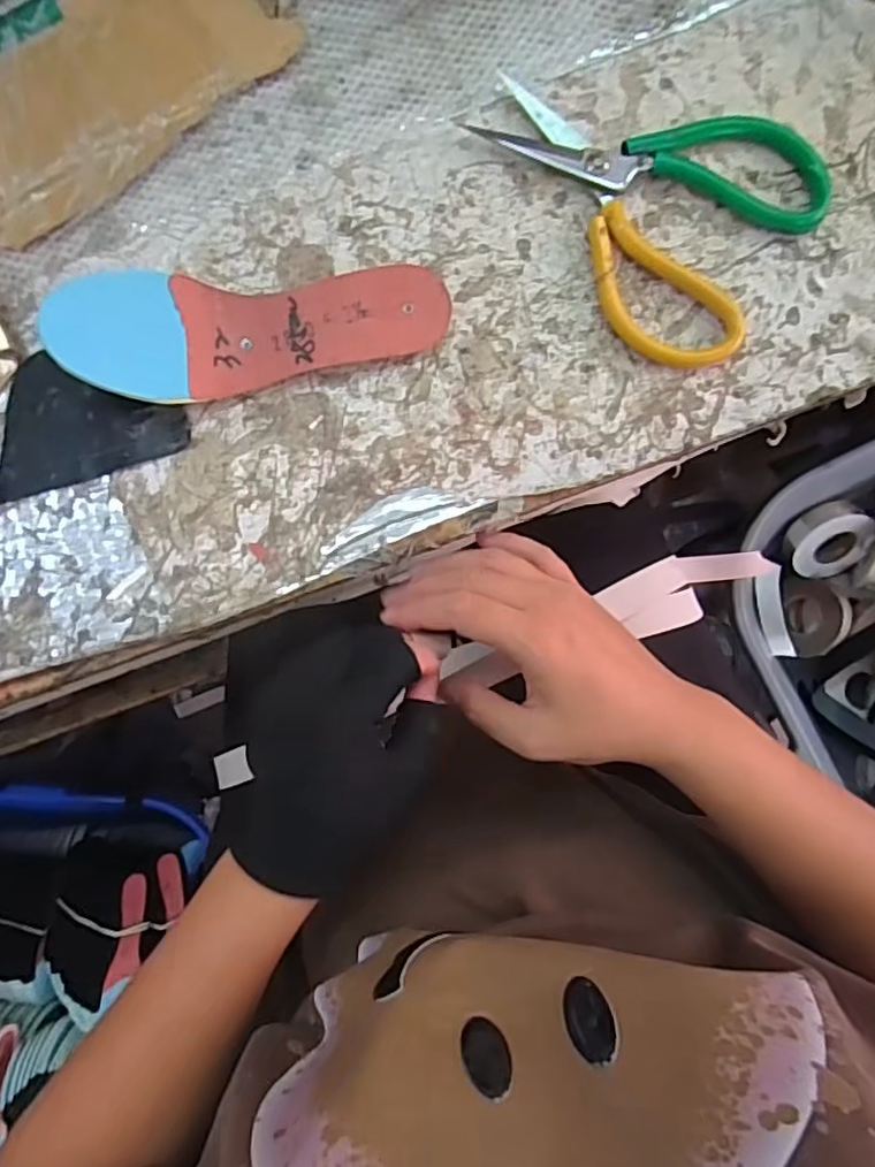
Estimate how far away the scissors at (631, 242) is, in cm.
36.1
